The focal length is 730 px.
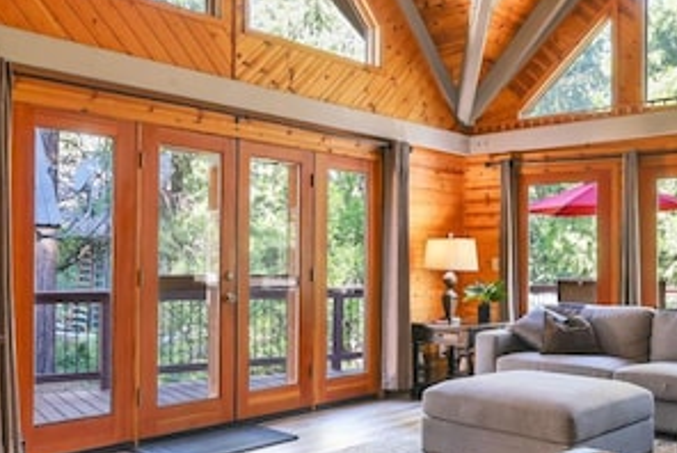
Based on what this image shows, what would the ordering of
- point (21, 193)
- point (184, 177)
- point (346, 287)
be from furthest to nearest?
1. point (346, 287)
2. point (184, 177)
3. point (21, 193)

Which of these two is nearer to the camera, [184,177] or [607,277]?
[184,177]

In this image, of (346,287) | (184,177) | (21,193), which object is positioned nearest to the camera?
(21,193)

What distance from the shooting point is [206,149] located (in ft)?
17.1

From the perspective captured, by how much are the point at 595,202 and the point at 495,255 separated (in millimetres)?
1110

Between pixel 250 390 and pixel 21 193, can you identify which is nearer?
pixel 21 193

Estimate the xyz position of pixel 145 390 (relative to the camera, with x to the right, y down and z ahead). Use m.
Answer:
(-1.29, 1.09, 4.81)

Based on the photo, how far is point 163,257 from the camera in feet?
16.3

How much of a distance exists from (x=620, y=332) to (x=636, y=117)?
6.46 ft

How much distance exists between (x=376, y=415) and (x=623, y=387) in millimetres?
2161

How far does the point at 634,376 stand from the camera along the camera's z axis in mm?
4924

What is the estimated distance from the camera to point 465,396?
406 cm

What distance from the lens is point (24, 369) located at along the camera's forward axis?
4.20 m

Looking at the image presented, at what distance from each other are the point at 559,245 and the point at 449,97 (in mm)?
1802

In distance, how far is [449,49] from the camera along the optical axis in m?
7.09

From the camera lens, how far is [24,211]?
425 cm

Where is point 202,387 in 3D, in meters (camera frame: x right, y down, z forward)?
(-0.98, 1.16, 5.18)

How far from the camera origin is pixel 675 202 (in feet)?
20.6

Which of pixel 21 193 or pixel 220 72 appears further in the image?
pixel 220 72

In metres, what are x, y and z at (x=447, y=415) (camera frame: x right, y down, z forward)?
(0.62, 1.09, 4.13)

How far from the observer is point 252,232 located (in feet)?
18.1

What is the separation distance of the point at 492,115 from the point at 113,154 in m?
4.11

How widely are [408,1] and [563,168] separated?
2110mm
